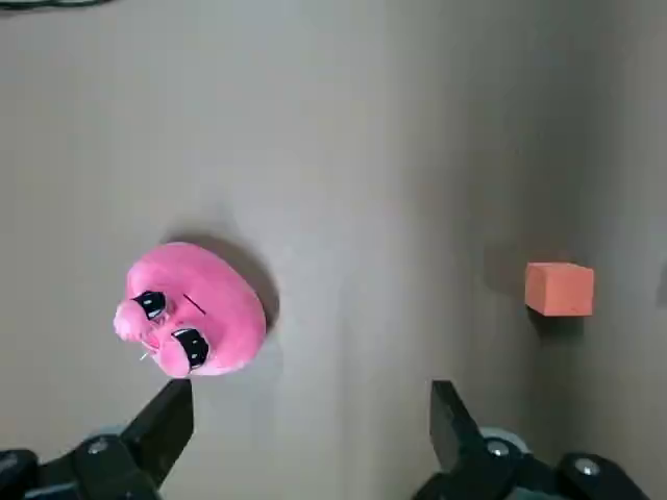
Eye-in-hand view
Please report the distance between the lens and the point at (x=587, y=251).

It's 57.0cm away.

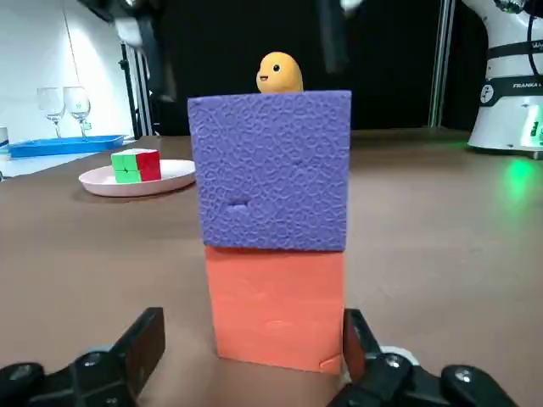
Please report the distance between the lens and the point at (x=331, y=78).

It's 126.8cm away.

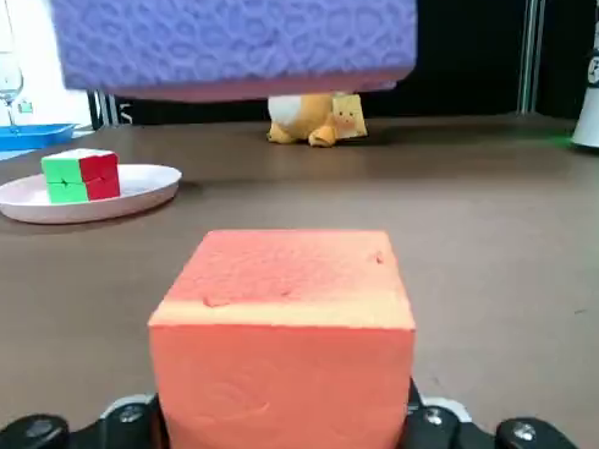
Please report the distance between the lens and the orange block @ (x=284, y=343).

It's 10.9cm away.

